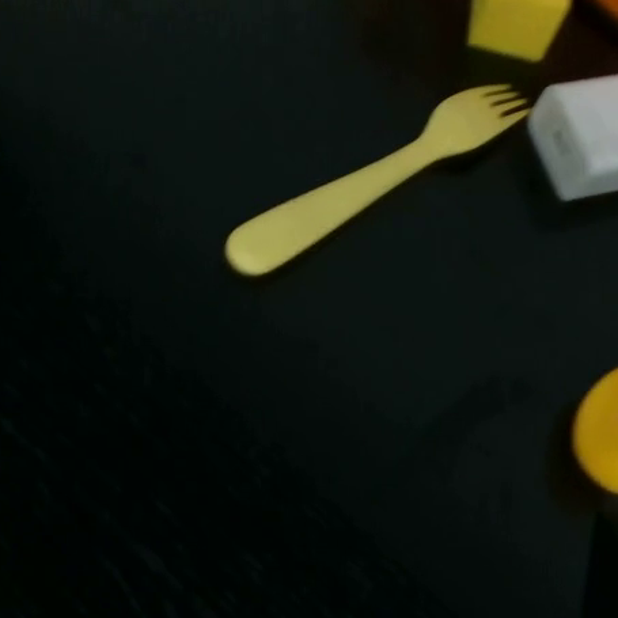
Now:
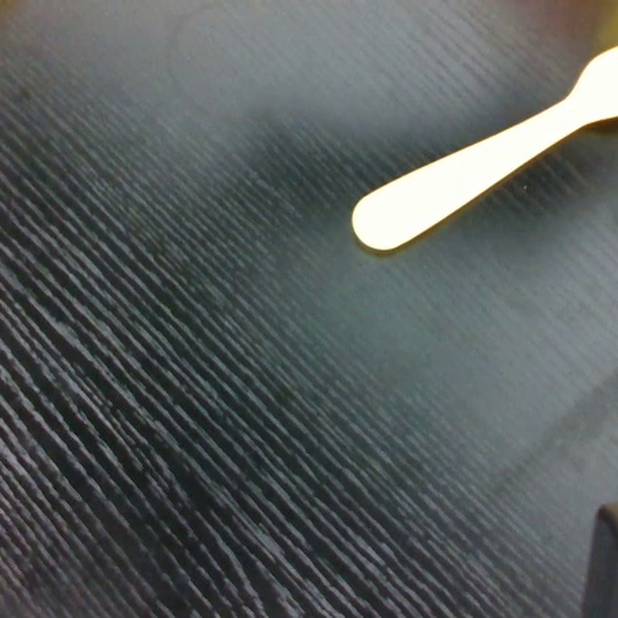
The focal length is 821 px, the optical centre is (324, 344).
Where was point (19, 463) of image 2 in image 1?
out of view
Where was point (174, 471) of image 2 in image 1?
[56, 496]
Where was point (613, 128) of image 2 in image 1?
[462, 167]
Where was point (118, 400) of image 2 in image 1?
out of view
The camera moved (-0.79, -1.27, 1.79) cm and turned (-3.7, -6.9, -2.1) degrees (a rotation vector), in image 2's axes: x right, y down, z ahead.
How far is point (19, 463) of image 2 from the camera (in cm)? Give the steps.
In image 1: out of view, so can't triangulate
Depth ~ 28.0 cm
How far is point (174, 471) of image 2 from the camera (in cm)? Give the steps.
In image 1: (56, 496)
Lens distortion: small
Without the rotation = (56, 496) rotated by (3.7, 6.9, 2.1) degrees = (160, 430)
Parallax in y = 430 - 471 = -41 px
Pixels from centre = 430 - 344 = 86 px
Depth = (focal length * move down - pixels from centre * move ahead) / parallax = (821 * (-1.27) - 86 * 1.79) / (-41) = (-1042.67 - 153.94) / (-41) = -1196.61 / (-41) = 29.2 cm
